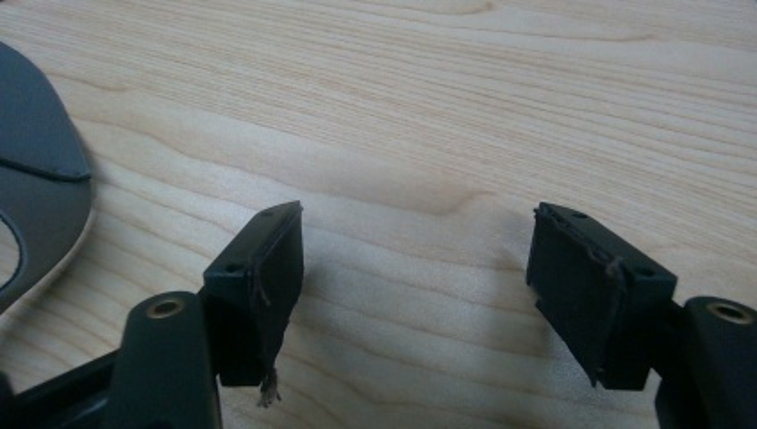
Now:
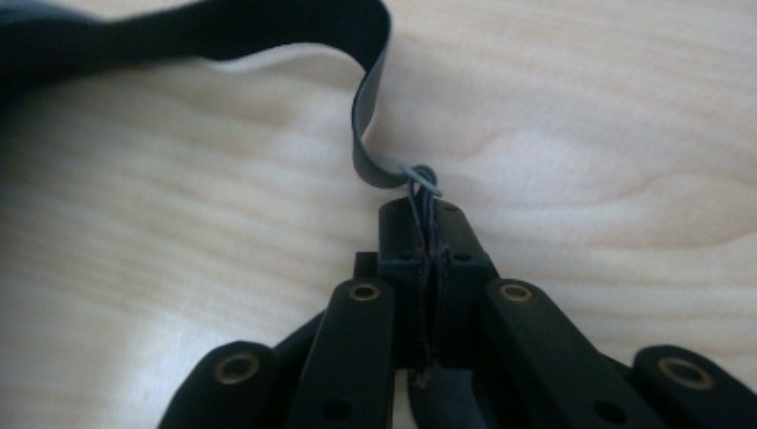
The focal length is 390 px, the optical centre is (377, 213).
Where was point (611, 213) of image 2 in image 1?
hidden
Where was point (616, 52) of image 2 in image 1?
[596, 133]
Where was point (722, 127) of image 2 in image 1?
[716, 208]
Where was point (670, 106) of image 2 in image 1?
[657, 184]
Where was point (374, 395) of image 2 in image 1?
on the gripper
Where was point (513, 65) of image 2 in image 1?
[493, 138]
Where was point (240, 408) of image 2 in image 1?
on the gripper
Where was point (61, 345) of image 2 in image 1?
out of view
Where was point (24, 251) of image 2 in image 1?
out of view
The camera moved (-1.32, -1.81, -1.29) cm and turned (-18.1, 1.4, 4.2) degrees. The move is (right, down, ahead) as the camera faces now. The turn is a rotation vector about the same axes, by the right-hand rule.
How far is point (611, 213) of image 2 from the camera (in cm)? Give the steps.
In image 1: hidden, so can't triangulate
Depth: about 12.1 cm
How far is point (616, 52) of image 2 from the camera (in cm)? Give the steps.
In image 1: (596, 133)
Lens distortion: small
Without the rotation = (596, 133) rotated by (18.1, -1.4, -4.2) degrees = (600, -26)
Parallax in y = -26 - 52 = -78 px
Pixels from centre = -26 - 213 = -239 px
Depth = (focal length * move down - pixels from centre * move ahead) / parallax = (390 * (-1.81) - (-239) * (-1.29)) / (-78) = (-705.9 - 308.31) / (-78) = -1014.21 / (-78) = 13.0 cm
